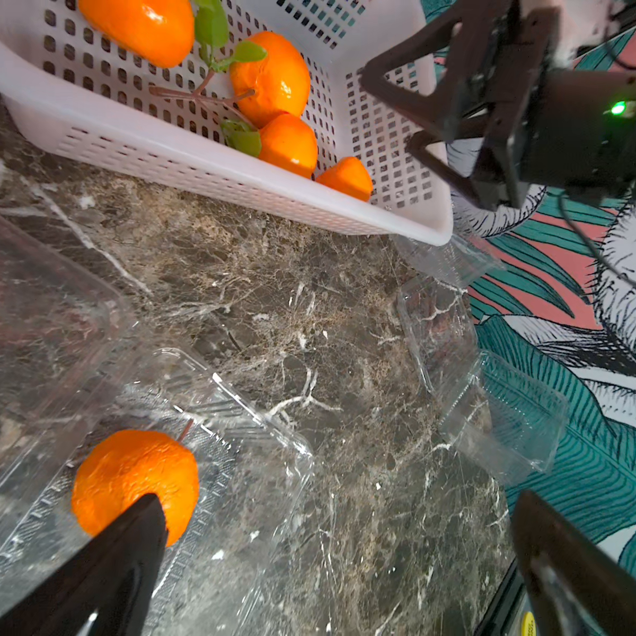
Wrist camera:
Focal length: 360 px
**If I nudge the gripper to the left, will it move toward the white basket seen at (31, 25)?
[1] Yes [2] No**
[1]

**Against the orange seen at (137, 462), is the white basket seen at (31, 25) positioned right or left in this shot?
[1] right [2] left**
[2]

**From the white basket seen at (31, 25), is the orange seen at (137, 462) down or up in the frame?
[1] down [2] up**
[1]

